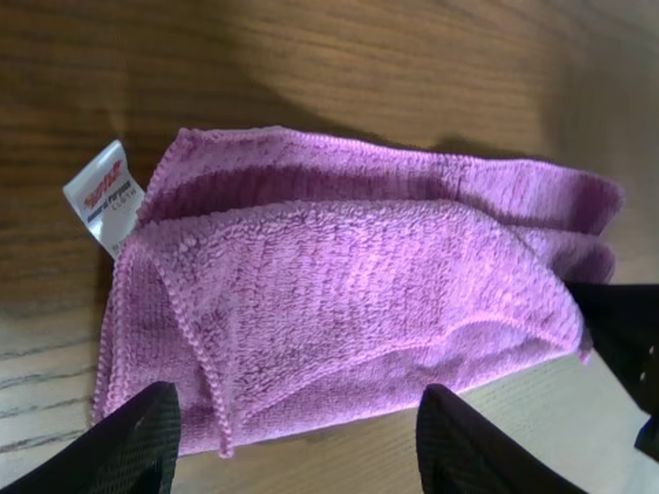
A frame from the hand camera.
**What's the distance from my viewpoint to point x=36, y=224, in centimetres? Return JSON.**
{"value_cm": 12.3}

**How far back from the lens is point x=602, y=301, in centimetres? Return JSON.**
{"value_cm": 26.2}

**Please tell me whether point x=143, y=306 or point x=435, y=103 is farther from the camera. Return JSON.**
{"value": "point x=435, y=103"}

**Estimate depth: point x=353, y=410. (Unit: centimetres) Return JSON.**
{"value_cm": 19.7}

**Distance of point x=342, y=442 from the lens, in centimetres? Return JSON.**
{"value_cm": 21.4}

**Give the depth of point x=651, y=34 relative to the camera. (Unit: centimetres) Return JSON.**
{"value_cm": 33.6}

